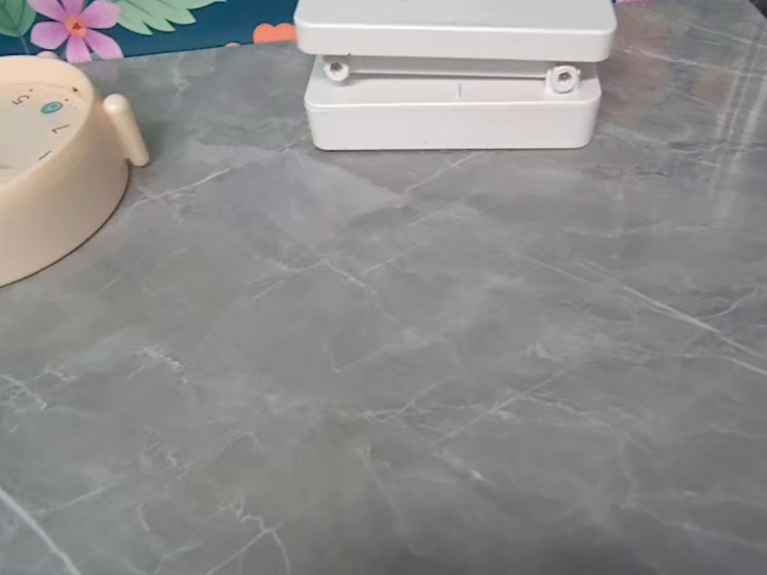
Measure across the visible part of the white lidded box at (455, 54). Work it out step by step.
Real size ≈ 12.3 cm
Edges: (312, 53), (607, 56)
Size in the image = √((607 − 312)² + (56 − 53)²) = 295 px
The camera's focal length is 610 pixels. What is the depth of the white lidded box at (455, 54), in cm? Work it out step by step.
Distance from the camera = focal length × real size ÷ size in the image = 610 × 12.3 ÷ 295 = 25.4 cm
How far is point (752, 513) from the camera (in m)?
0.179
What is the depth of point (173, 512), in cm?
19.2
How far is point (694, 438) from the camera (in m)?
0.195
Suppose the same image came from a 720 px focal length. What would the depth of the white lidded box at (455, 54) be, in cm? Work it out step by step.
Distance from the camera = focal length × real size ÷ size in the image = 720 × 12.3 ÷ 295 = 30.0 cm
